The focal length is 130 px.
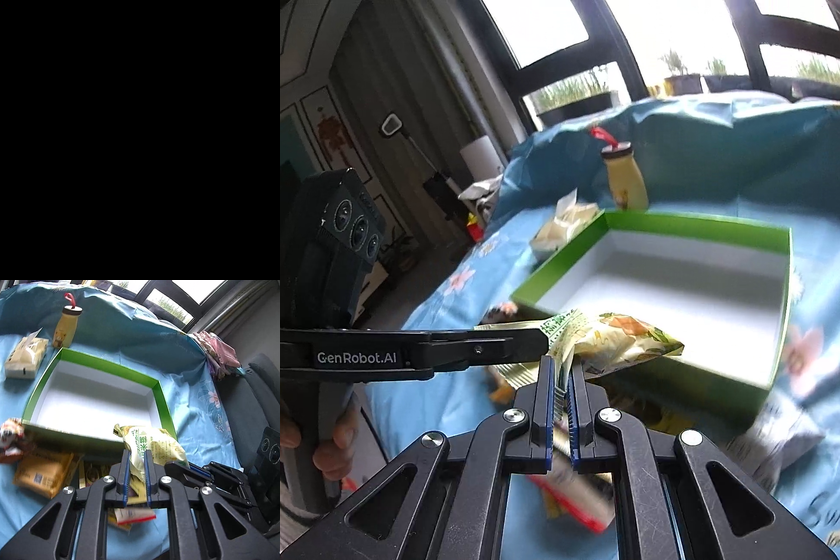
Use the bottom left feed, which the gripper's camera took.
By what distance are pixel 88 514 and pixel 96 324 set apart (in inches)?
21.20

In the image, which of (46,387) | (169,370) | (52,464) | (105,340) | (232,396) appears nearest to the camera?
(52,464)

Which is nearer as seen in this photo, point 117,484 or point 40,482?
point 117,484

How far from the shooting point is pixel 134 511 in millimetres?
165

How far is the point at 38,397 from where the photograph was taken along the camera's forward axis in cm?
17.5

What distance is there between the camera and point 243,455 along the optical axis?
1.998 ft

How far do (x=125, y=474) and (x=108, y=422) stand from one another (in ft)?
0.68

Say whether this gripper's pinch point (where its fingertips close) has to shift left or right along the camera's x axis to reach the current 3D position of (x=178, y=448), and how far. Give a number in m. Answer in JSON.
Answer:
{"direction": "right", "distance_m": 0.040}

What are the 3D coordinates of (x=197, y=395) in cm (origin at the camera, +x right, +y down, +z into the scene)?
(30.9, -13.2, 65.7)

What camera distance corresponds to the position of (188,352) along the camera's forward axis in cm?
61.1

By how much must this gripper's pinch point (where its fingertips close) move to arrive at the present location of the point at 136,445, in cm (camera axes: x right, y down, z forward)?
(-0.3, -1.0, 0.3)

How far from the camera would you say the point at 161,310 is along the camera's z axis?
0.99m

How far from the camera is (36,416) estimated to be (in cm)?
18.0

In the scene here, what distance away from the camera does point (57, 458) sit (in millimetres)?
155

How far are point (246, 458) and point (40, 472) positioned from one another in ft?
3.05

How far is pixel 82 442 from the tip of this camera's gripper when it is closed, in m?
0.10

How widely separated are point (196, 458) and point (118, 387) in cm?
31.6

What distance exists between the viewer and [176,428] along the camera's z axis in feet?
1.24

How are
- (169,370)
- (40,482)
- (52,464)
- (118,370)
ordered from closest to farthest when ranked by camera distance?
(40,482)
(52,464)
(118,370)
(169,370)

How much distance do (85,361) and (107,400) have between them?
4.39 inches

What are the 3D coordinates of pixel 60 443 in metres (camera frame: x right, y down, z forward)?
(-0.121, 0.035, 0.172)

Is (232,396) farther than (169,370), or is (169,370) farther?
(232,396)

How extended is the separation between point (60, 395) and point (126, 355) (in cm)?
31.3

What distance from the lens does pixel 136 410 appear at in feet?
1.13

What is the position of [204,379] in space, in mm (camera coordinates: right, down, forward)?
(374, -237, 679)

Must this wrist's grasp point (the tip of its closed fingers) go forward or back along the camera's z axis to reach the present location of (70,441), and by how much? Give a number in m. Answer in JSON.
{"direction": "forward", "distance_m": 0.038}

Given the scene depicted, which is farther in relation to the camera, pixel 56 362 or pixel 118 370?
pixel 118 370
